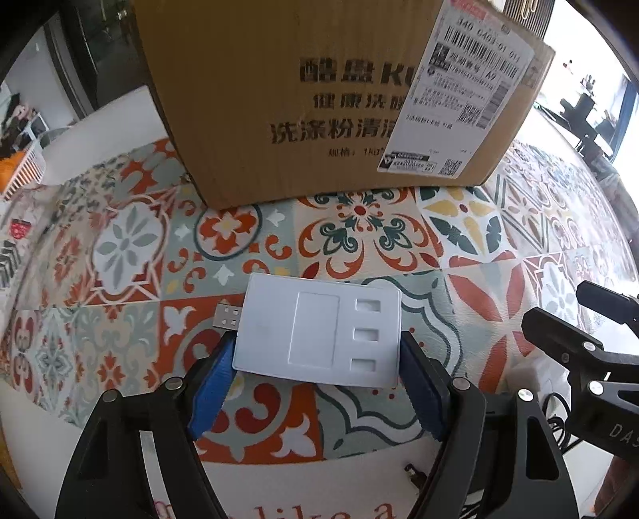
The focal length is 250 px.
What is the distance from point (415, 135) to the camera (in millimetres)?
121

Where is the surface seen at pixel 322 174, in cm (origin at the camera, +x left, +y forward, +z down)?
(-0.4, 14.5, -6.1)

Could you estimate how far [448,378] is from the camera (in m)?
0.07

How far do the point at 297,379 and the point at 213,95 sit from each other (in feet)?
0.43

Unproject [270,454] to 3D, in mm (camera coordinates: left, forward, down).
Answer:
(25, 102, 97)

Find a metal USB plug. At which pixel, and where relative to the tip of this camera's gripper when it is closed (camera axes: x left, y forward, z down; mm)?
(228, 316), offset (50, 3, -9)

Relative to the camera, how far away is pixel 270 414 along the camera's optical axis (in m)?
0.11

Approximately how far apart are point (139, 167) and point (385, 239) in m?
0.25

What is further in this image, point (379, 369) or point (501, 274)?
point (501, 274)

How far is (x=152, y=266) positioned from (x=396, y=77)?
187 mm

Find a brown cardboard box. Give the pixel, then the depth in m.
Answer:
(319,92), 0.092 m

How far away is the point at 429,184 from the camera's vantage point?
168 millimetres

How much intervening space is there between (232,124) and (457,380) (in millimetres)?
147

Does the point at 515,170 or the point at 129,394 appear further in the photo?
the point at 515,170

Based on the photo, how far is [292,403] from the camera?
11.5cm

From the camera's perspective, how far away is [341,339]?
0.11 metres

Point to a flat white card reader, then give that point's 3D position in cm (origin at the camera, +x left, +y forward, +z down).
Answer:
(319, 329), at (-0.1, 10.8, 2.6)

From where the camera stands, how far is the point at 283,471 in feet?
0.32

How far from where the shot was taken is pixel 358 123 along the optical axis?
0.11m

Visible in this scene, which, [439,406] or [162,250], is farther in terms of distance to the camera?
[162,250]
